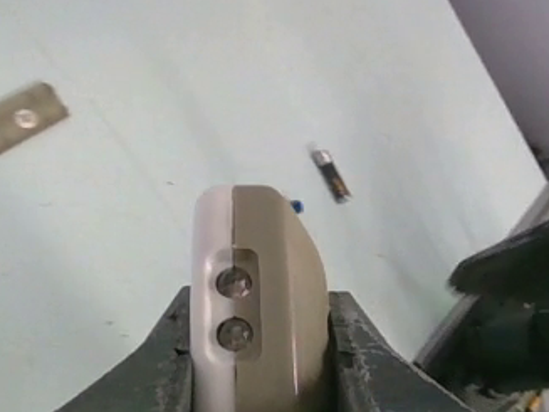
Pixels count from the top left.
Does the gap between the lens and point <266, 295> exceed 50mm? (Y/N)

Y

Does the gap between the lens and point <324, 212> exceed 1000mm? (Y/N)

N

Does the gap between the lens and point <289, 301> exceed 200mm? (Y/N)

N

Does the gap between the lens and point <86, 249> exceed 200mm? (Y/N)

Y

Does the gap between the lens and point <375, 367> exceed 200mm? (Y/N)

N

